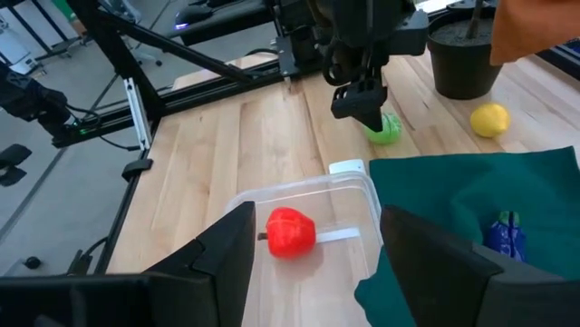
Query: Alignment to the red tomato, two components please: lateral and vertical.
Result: left: 0.7cm; down: 12.2cm
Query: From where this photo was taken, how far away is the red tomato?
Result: 32.3cm
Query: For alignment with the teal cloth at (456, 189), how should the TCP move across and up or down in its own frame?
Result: right: 19.2cm; down: 9.4cm
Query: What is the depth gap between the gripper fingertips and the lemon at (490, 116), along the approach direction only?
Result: 28.2cm
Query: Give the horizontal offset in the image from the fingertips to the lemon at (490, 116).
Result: right: 25.2cm
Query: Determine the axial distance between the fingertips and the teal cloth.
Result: 22.6cm
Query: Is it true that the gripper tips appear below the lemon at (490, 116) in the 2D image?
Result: yes
